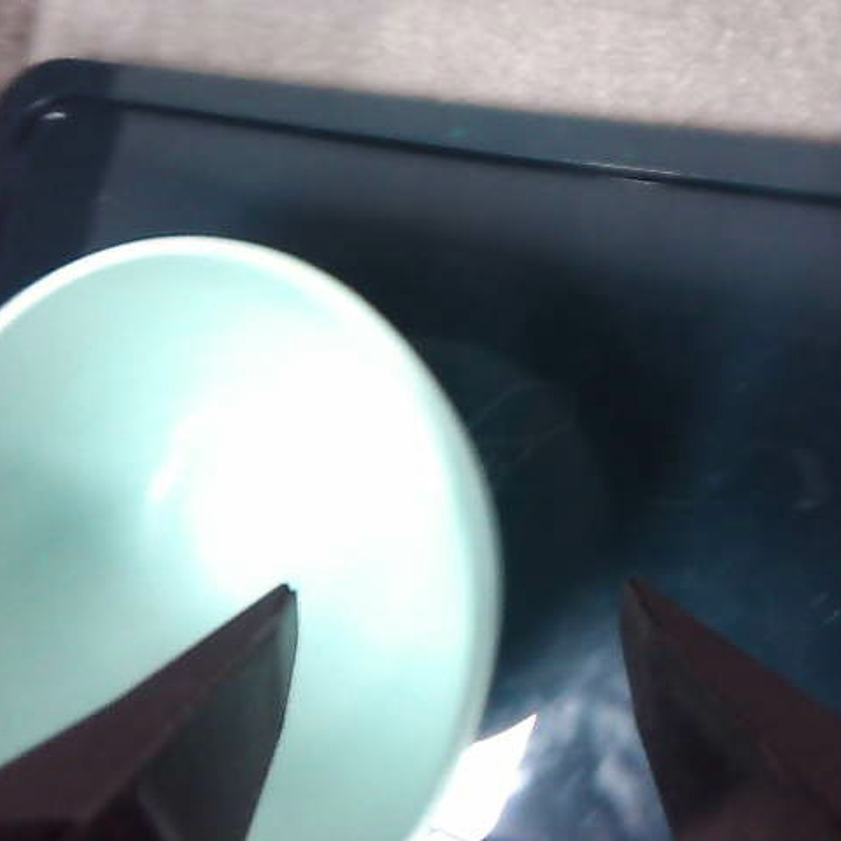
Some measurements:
Is the bowl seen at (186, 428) less than 7.6 inches away from the gripper tips or not?
Yes.
